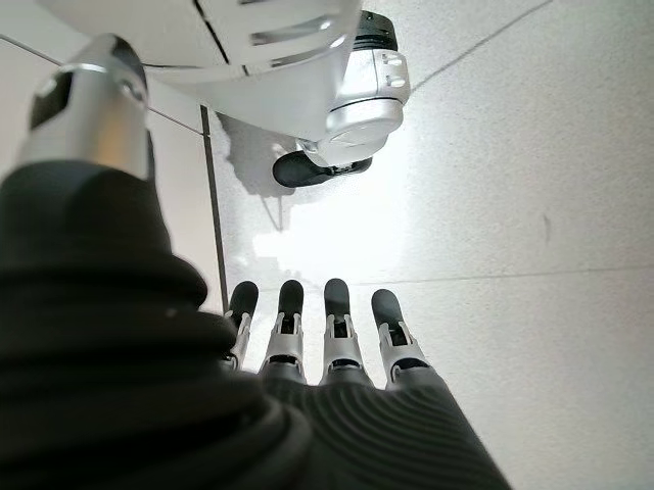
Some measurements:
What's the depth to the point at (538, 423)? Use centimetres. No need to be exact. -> 62
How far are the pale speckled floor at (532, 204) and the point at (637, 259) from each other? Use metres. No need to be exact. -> 0.21
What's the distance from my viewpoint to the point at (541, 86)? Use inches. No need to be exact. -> 21
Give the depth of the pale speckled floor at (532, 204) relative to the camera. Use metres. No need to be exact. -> 0.56
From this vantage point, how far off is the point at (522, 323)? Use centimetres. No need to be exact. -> 59
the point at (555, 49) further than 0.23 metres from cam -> Yes
